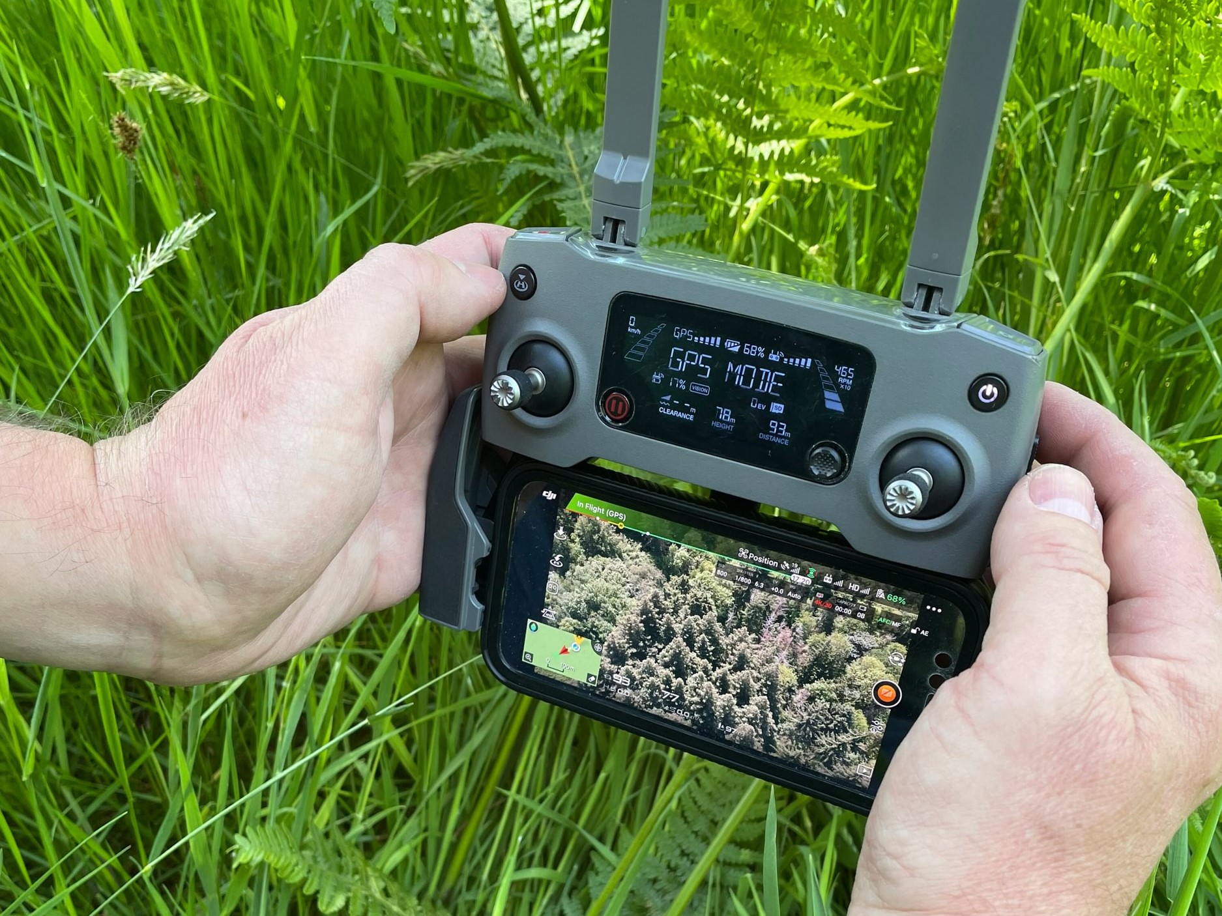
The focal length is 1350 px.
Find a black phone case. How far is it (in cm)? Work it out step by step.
Location: (744, 531)
Edge pixels: (491, 557), (964, 667)
Apparent span = √((964 − 491)² + (667 − 557)²) = 486 px
Real span ≈ 14.7 cm
Depth = focal length × real span / apparent span = 1350 × 14.7 / 486 = 40.8 cm
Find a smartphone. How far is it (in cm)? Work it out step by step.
Location: (717, 630)
Edge pixels: (494, 565), (934, 689)
Apparent span = √((934 − 494)² + (689 − 565)²) = 457 px
Real span ≈ 13.9 cm
Depth = focal length × real span / apparent span = 1350 × 13.9 / 457 = 41.1 cm
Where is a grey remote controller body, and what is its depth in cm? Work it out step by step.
Location: (804, 389)
Edge pixels: (491, 321), (1029, 463)
Apparent span = √((1029 − 491)² + (463 − 321)²) = 556 px
Real span ≈ 15.6 cm
Depth = focal length × real span / apparent span = 1350 × 15.6 / 556 = 37.9 cm
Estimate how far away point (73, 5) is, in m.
0.51
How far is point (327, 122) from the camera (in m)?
0.55
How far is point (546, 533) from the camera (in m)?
0.43
